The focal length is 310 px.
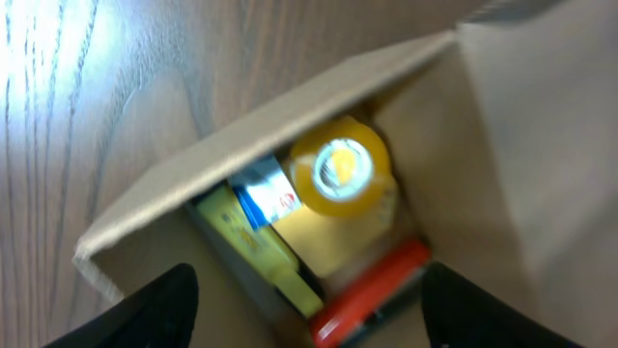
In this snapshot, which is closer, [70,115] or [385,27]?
[70,115]

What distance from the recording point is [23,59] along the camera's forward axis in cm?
15.5

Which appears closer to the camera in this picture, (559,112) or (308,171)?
(559,112)

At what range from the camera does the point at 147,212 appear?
0.092 metres

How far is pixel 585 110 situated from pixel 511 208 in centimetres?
4.5

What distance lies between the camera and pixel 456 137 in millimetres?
127

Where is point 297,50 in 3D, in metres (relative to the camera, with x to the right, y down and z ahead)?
(-0.005, -0.072, 0.185)

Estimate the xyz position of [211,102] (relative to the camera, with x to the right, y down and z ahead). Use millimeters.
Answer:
(-54, -40, 181)

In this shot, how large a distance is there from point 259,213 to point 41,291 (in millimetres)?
140

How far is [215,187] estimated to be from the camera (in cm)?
18.1

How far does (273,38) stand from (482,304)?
16.4cm

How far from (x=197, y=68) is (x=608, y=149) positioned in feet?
0.640

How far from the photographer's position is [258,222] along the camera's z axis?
0.576 feet

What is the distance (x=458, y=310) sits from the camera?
0.235ft

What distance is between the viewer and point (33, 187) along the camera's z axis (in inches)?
6.69

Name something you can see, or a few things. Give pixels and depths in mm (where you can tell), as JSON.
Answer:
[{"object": "yellow tape roll", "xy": [340, 166], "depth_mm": 180}, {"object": "open container", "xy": [241, 145]}]

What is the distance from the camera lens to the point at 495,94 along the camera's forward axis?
10.5 centimetres

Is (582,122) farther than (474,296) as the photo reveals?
Yes
